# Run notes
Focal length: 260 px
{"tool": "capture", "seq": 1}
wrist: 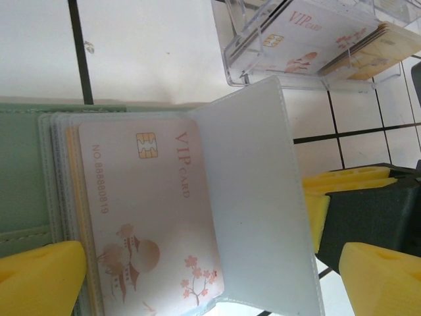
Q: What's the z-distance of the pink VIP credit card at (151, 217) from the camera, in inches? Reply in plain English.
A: Estimated at 4.3 inches.
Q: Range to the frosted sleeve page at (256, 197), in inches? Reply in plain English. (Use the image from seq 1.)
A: Close to 4.1 inches.
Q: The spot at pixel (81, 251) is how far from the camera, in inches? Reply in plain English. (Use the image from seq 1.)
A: I'd estimate 3.7 inches.
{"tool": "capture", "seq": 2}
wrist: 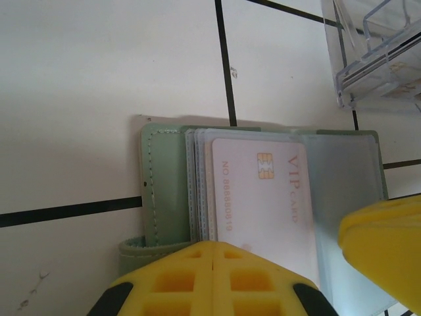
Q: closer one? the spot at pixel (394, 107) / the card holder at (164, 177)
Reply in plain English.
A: That's the card holder at (164, 177).
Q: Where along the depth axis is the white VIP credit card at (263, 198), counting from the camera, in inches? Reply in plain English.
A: I'd say 4.3 inches.
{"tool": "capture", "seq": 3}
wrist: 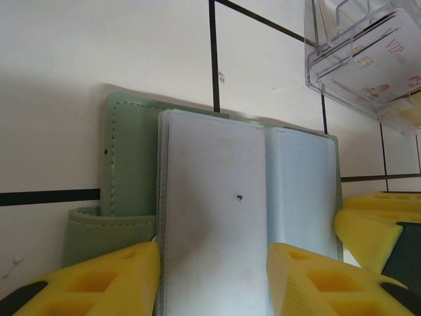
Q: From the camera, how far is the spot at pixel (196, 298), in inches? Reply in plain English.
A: It's roughly 4.0 inches from the lens.
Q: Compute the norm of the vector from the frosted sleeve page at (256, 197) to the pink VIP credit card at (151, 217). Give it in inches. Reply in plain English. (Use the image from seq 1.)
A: Best guess: 1.7 inches.
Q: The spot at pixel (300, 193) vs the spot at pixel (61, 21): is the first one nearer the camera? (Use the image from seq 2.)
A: no
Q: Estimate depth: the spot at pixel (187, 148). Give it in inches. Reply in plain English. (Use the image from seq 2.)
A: That's 4.1 inches.
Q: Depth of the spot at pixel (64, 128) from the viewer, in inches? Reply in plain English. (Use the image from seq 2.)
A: The camera is 3.5 inches from the spot at pixel (64, 128).
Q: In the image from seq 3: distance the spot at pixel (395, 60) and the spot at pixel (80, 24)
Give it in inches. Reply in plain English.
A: Roughly 7.3 inches.
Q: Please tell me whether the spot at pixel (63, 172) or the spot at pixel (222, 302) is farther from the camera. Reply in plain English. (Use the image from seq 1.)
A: Farther: the spot at pixel (222, 302)
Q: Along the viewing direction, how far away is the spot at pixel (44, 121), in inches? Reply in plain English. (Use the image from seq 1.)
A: The spot at pixel (44, 121) sits about 4.0 inches away.
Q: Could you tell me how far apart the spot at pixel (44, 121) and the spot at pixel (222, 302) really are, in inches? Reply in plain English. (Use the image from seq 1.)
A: ~4.7 inches
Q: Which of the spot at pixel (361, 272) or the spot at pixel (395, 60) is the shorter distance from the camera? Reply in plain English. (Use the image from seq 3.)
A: The spot at pixel (361, 272) is the nearer one.
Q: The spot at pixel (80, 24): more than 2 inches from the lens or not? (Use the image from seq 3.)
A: yes
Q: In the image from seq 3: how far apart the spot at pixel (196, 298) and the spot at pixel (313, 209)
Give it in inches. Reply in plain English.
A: 3.6 inches
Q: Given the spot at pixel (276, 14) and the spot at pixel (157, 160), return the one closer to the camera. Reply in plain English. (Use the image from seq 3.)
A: The spot at pixel (157, 160) sits closer.
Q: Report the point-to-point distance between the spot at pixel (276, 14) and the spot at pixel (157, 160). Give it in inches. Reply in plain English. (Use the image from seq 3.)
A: Looks like 5.2 inches.
